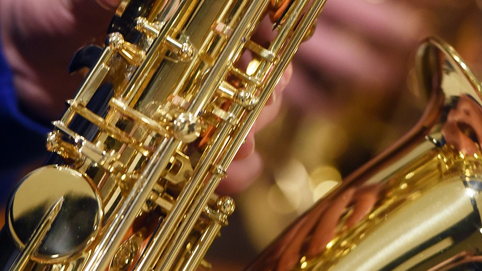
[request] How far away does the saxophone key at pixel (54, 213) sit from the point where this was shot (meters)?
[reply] 0.537
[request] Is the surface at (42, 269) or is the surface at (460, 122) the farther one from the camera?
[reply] surface at (460, 122)
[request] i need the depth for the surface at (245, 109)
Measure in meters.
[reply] 0.585
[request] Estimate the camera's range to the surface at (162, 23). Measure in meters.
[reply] 0.564
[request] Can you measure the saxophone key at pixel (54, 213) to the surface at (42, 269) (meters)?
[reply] 0.033
